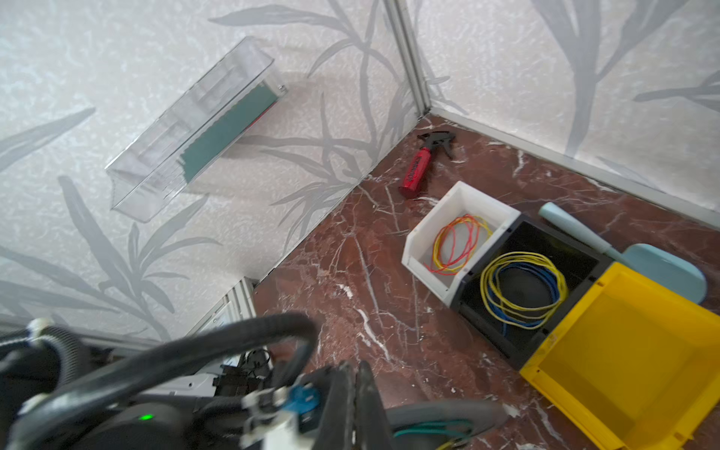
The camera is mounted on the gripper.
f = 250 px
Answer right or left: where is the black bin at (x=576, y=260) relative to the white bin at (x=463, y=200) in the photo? Right
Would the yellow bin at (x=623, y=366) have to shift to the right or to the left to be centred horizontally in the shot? Left
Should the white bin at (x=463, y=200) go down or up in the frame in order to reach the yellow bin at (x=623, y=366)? Down
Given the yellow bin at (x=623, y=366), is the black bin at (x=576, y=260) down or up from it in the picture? Up
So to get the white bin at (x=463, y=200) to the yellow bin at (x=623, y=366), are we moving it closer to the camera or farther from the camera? Closer
